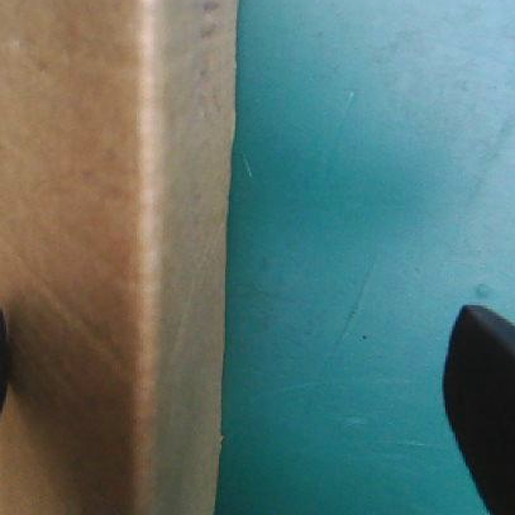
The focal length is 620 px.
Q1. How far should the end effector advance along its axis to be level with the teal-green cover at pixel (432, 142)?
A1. 6 centimetres.

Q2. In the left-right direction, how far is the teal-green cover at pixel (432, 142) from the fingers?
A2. 6 centimetres to the right.

